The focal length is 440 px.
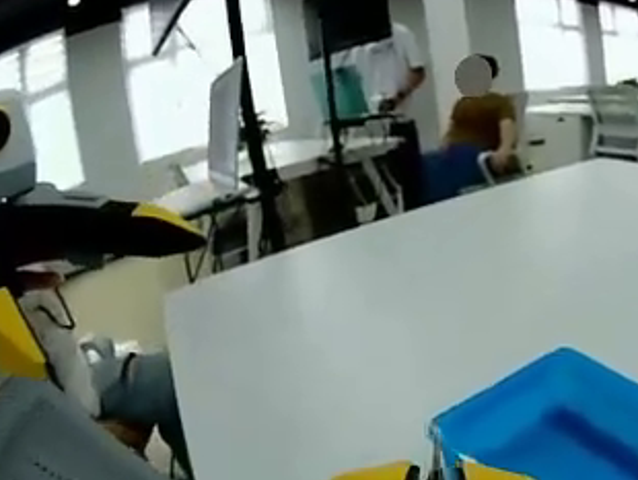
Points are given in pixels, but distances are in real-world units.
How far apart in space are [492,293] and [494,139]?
1966 mm

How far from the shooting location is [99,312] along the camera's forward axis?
9.938ft

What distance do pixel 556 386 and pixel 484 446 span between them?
0.068 m

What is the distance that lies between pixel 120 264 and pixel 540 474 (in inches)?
177.84

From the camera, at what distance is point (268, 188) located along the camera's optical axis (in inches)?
37.45

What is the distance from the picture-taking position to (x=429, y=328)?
435 mm

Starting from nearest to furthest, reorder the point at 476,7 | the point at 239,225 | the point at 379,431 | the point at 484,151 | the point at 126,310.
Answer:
the point at 379,431
the point at 484,151
the point at 239,225
the point at 126,310
the point at 476,7

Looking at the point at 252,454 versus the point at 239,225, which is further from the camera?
the point at 239,225

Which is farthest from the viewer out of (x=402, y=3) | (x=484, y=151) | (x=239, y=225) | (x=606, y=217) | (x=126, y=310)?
(x=402, y=3)

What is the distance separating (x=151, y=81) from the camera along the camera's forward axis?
13.319 feet

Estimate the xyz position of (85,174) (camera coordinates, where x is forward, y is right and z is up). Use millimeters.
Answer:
(4033, -2473, 672)

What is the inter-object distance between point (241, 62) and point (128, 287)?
314.5cm

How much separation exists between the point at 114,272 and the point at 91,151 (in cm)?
124.1

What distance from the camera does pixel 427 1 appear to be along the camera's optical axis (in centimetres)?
418.9

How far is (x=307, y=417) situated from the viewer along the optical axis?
34.7 cm

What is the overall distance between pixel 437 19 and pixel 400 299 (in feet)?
14.747

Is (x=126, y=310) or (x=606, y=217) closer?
(x=606, y=217)

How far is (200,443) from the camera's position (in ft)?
1.115

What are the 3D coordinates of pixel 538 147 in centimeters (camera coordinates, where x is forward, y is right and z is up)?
(320.8, 177.6, 79.2)

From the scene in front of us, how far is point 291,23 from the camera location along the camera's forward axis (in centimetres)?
440.6

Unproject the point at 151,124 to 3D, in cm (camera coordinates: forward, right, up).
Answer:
(415.4, -177.6, 115.5)

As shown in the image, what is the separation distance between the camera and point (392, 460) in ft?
0.908
